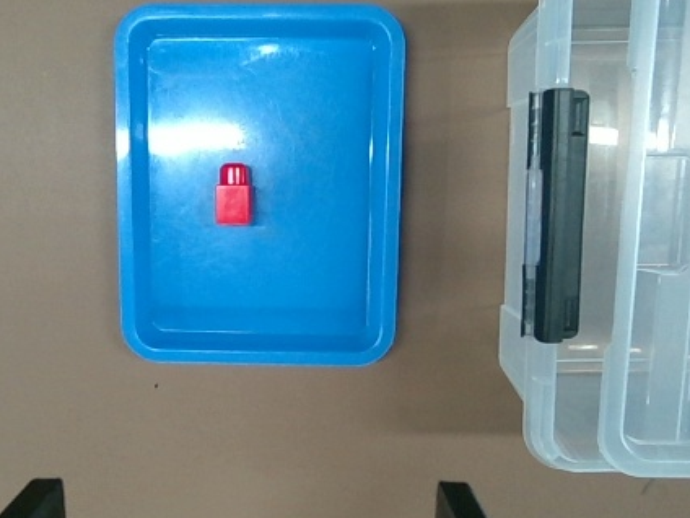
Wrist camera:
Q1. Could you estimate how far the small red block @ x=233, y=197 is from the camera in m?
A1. 0.584m.

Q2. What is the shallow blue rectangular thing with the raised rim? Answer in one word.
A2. Tray

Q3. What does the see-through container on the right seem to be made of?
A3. It seems to be made of clear plastic.

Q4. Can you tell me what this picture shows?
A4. A small red block-like piece sits in a blue tray on a brown surface, with a clear container with a dark latch to the right and two dark gripper tips at the bottom edge.

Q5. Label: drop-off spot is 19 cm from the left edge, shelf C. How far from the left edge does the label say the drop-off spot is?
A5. The label says it is 19 cm from the left edge.

